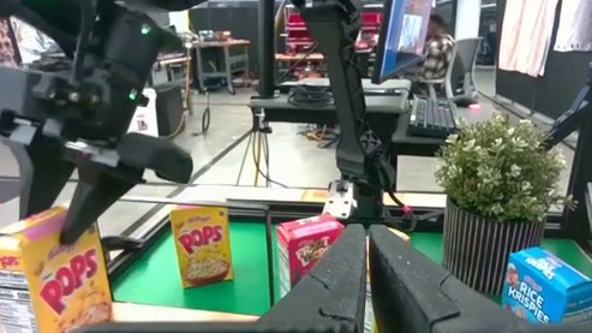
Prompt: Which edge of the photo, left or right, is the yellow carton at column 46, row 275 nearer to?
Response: left

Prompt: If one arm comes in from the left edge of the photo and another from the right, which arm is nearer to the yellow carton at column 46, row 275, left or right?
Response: left

